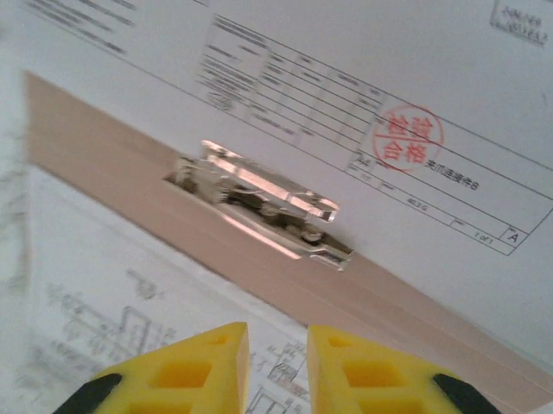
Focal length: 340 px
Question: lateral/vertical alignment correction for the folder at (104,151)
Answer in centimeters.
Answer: 9.6 cm to the left, then 2.4 cm up

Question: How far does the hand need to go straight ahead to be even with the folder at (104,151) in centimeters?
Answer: approx. 11.1 cm

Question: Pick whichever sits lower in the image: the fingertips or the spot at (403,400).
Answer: the spot at (403,400)

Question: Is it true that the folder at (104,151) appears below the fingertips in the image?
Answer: no

